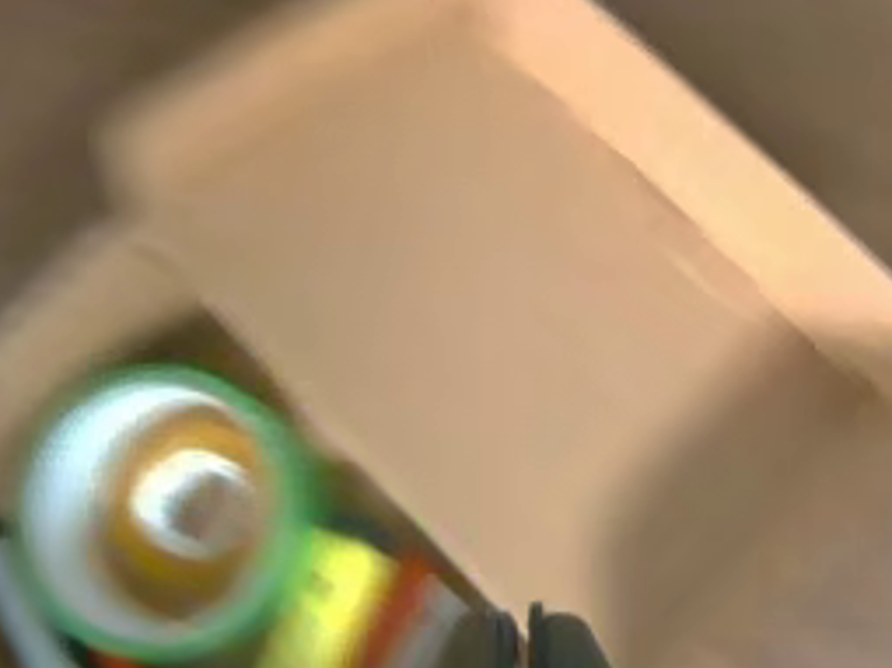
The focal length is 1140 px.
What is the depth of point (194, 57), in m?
0.434
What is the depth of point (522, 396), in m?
0.400
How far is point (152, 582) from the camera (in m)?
0.359
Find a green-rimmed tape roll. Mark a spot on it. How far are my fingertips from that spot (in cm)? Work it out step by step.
Where the fingertips would meet: at (522, 664), depth: about 9.5 cm
Green-rimmed tape roll: at (166, 512), depth: about 37.0 cm
Ahead = object depth - fingertip depth = 37.0 - 9.5 = 27.5 cm
Right of the fingertips: about -11.7 cm
Down from the fingertips: about 5.2 cm
Total distance = sqrt(ahead^2 + right^2 + down^2) = sqrt(27.5^2 + (-11.7)^2 + 5.2^2) = 30.3 cm
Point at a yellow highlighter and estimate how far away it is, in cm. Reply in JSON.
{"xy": [306, 666], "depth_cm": 35.6}
